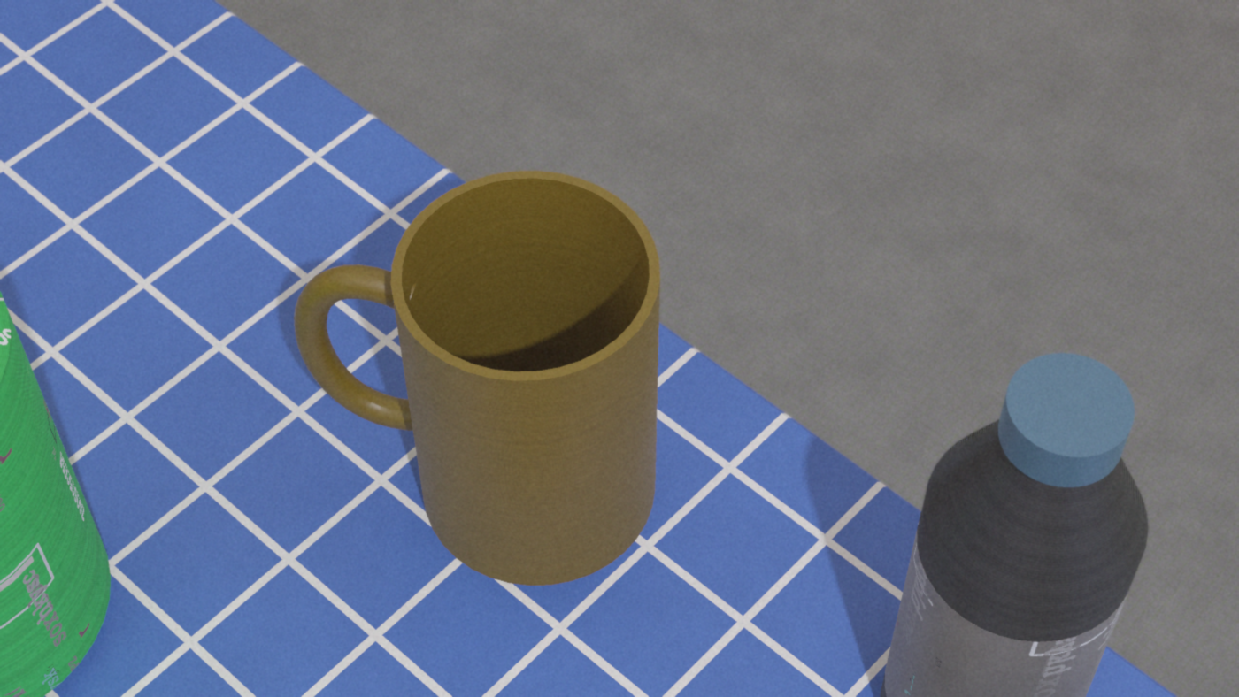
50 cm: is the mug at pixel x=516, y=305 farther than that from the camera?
Yes.
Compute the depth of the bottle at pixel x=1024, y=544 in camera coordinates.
Around 48.5 cm.
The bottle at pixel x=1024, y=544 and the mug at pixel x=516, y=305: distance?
Around 20.2 cm.
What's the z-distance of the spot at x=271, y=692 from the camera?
Around 60.3 cm.
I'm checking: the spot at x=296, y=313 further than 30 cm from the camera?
Yes.
